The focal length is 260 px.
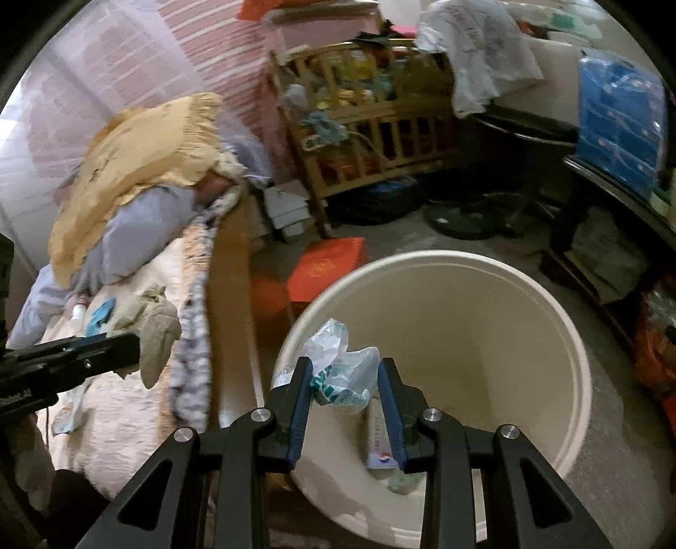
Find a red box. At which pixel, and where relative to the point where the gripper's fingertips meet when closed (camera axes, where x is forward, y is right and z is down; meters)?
(325, 265), offset (0.726, -0.048, -0.146)

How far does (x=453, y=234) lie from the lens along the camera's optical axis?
0.962 metres

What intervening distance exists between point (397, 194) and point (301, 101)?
0.561 metres

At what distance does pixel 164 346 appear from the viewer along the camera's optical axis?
125 millimetres

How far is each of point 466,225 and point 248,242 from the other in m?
0.889

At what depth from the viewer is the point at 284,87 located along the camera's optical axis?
0.686 metres

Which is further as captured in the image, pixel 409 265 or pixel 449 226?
pixel 449 226

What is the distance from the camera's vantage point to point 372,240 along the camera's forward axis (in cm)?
107.5

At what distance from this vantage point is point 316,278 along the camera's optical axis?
2.697 feet

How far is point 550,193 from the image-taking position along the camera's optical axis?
824 millimetres

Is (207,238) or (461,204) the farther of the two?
(461,204)

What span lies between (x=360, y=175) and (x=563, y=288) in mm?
906

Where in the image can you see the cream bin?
[570, 350]

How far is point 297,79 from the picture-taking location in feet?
2.194

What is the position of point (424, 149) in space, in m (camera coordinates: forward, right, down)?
(0.968, 0.373, -0.656)

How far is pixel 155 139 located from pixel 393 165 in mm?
907

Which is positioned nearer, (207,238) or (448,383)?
(448,383)

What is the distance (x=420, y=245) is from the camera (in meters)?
0.986

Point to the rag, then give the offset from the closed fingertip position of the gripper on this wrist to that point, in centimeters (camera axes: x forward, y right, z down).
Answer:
(156, 325), offset (-0.8, -10.5, -2.2)

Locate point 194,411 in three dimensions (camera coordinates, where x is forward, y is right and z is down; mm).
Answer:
(183, -124, 96)
